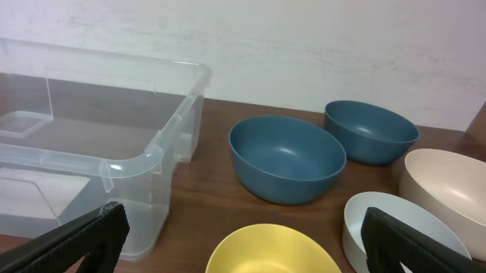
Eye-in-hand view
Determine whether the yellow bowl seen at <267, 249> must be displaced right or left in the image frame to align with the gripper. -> Left.
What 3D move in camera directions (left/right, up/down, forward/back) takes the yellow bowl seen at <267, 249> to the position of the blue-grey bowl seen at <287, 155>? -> 53 millimetres to the right, 83 millimetres up and 175 millimetres forward.
